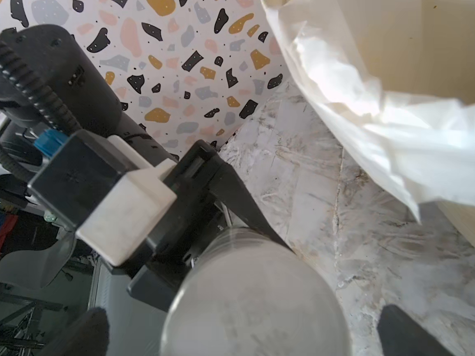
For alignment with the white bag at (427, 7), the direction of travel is right.
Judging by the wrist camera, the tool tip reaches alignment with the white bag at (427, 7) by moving up.
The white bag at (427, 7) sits 9.8 in from the camera.
